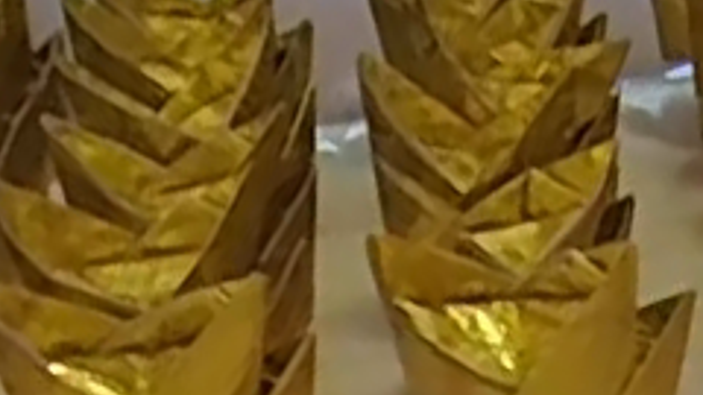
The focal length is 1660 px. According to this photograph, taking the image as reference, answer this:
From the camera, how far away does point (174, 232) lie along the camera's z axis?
393 millimetres

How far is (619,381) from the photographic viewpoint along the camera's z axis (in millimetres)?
350

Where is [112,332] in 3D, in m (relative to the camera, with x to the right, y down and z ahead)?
(-0.051, 0.029, 0.363)

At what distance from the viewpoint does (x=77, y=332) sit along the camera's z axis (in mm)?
360

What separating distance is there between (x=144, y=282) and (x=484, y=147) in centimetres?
9.7

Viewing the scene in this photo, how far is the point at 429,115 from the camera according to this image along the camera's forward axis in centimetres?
42.8

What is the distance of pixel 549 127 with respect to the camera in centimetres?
40.3

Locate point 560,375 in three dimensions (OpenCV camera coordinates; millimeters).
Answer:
(43, 37, 343)

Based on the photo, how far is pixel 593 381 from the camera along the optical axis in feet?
1.136

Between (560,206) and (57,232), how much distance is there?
0.116m

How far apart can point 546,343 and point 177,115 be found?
0.505 feet

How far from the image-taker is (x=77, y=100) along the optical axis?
0.427m

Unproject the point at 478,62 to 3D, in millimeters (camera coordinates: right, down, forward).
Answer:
(35, -37, 456)

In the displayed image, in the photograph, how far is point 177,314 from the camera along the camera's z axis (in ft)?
1.171

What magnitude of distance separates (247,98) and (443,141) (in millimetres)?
53

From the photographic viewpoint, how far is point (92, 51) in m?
0.457
